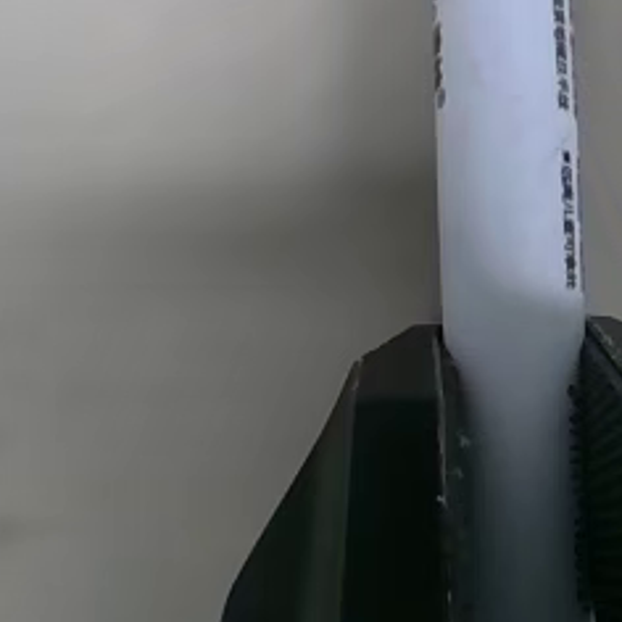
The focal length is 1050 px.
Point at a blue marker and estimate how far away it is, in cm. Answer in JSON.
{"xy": [504, 133], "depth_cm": 8.9}
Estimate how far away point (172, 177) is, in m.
0.116
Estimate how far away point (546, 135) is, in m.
0.089
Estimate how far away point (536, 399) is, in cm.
8.6
